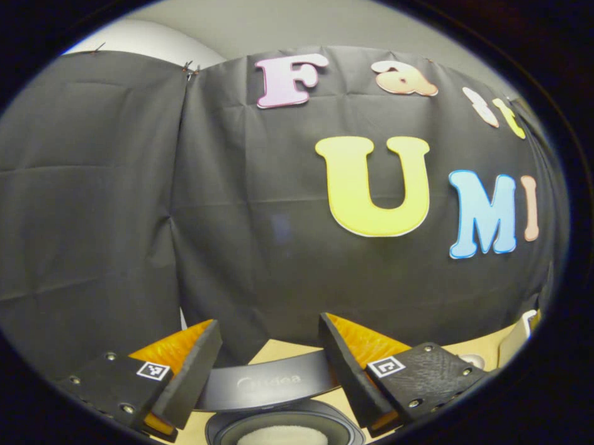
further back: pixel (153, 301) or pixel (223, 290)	pixel (223, 290)
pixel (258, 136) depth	0.619 m
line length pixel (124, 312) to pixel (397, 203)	0.957 m
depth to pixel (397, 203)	0.555 m
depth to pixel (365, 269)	0.586 m
